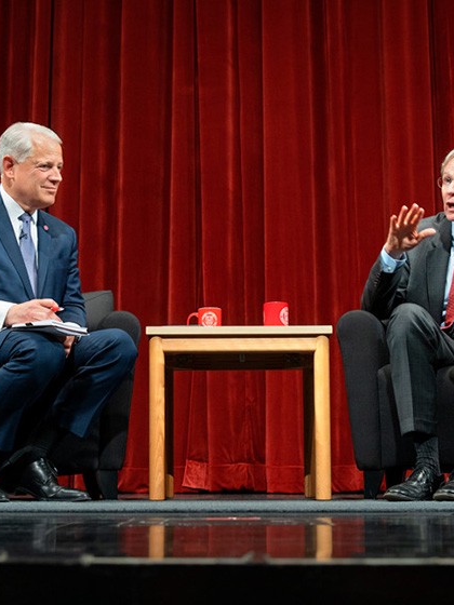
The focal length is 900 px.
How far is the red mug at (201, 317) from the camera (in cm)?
273.4
